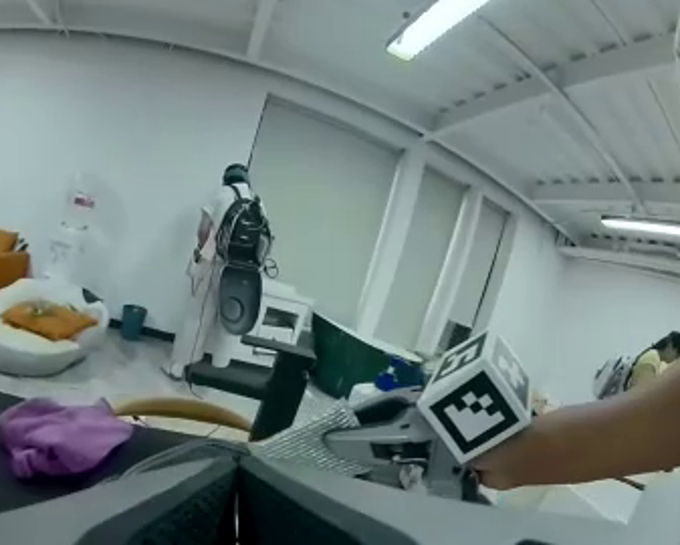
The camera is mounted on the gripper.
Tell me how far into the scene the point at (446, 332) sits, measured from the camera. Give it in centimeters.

396.0cm

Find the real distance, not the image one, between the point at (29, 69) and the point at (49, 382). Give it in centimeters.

290.4cm

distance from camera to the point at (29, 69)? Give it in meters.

1.602m

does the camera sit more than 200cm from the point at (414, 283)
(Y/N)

Y

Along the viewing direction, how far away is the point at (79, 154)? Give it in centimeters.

194.4cm

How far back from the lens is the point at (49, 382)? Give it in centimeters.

114.0cm

